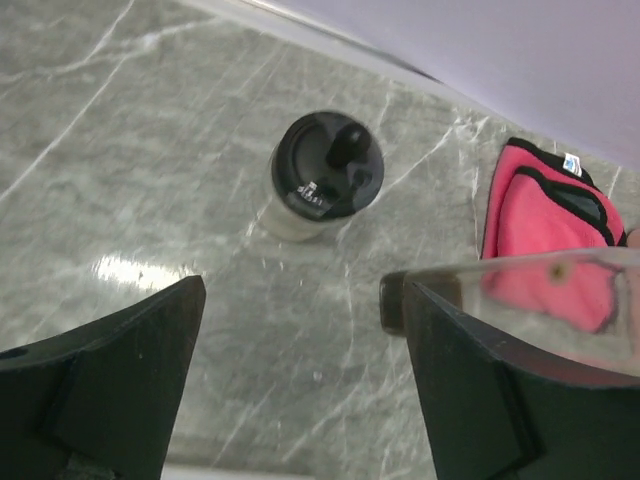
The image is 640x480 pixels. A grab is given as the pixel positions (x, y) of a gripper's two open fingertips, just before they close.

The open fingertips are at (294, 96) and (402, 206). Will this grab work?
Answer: Yes

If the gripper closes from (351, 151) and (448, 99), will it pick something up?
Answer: No

